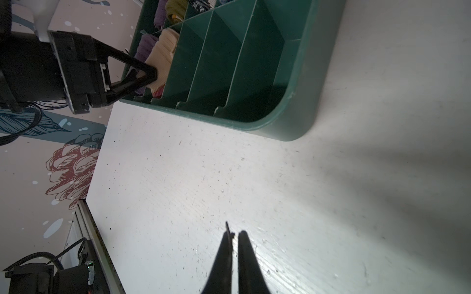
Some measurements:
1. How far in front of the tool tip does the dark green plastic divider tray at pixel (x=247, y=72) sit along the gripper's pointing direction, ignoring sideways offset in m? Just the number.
0.104
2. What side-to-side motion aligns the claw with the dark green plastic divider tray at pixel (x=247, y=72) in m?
right: 0.014
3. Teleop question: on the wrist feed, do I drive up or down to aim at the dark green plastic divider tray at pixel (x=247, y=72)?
up
